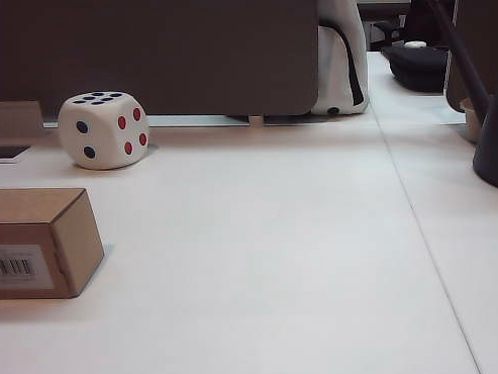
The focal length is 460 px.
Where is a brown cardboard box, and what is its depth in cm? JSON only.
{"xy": [44, 247], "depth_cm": 34.0}
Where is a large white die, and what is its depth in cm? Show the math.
Pixel: (103, 126)
Edges: (99, 92), (108, 167)
Span in the image = √((108 − 99)² + (167 − 92)²) = 76 px
True span ≈ 9.9 cm
Depth = focal length × true span / span in the image = 460 × 9.9 / 76 = 59.9 cm
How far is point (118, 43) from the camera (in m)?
0.68
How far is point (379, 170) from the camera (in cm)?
58.7
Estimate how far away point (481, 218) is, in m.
0.47
